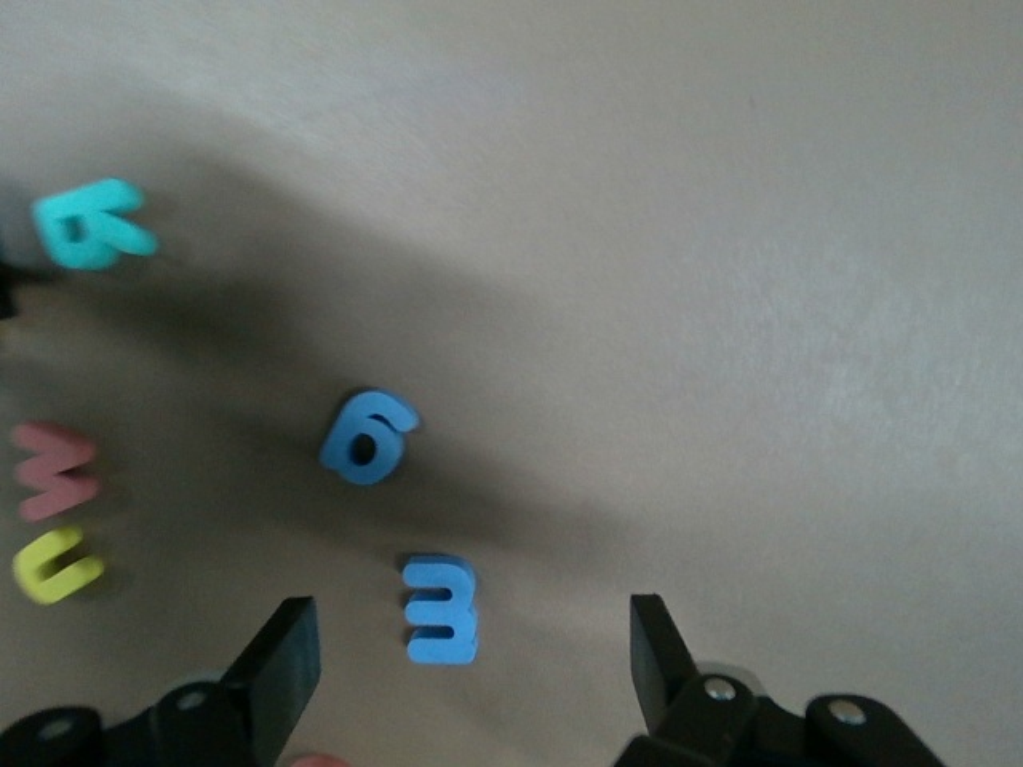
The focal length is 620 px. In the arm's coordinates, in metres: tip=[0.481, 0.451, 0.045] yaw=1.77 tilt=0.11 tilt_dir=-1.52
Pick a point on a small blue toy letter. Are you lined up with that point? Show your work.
Small blue toy letter: at (438, 608)
Spot straight below the gripper: (498, 544)
Gap right in the image ≈ -0.020 m
Gap up in the image ≈ -0.020 m
Image right, in the arm's axes = (cos(yaw), sin(yaw)) = (cos(1.77), sin(1.77)) = (-0.198, 0.980)
Image up, in the arm's axes = (-sin(yaw), cos(yaw)) = (-0.980, -0.198)
Move = gap right × image right + gap up × image up = -0.020 × (-0.198, 0.980) + (-0.020) × (-0.980, -0.198) = (0.024, -0.016) m
New position = tip + move = (0.481, 0.451) + (0.024, -0.016) = (0.505, 0.435) m
Length of the move = √(0.024² + (-0.016)²) = 0.029 m
Lined up (within 0.02 m)? 0.029 ≥ 0.02, so no
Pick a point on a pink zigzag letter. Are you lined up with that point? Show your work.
Pink zigzag letter: at (61, 448)
Spot straight below the gripper: (498, 544)
Gap right in the image ≈ -0.156 m
Gap up in the image ≈ 0.035 m
Image right, in the arm's axes = (cos(yaw), sin(yaw)) = (cos(1.77), sin(1.77)) = (-0.198, 0.980)
Image up, in the arm's axes = (-sin(yaw), cos(yaw)) = (-0.980, -0.198)
Move = gap right × image right + gap up × image up = -0.156 × (-0.198, 0.980) + 0.035 × (-0.980, -0.198) = (-0.003, -0.160) m
New position = tip + move = (0.481, 0.451) + (-0.003, -0.160) = (0.478, 0.291) m
Length of the move = √((-0.003)² + (-0.160)²) = 0.160 m
Lined up (within 0.02 m)? 0.160 ≥ 0.02, so no
